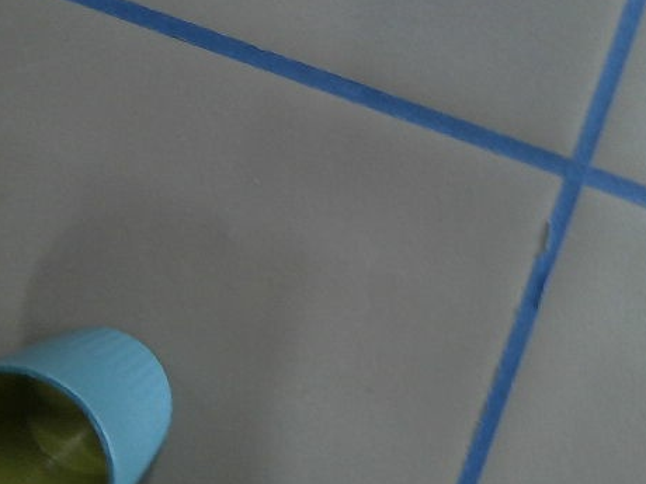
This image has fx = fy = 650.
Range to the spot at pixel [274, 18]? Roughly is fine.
Close to 32 cm.
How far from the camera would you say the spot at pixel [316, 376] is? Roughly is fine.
Maybe 33 cm.
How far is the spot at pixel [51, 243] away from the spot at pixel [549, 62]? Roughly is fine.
26 cm or so.
